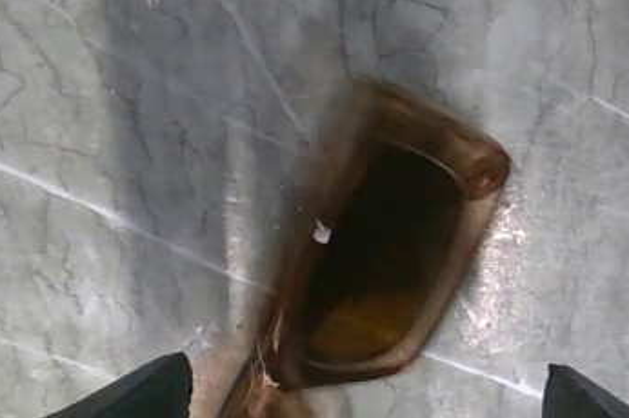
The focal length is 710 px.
does the sunglasses at (362, 289) fall within 0.07 meters of gripper tips
(Y/N) Y
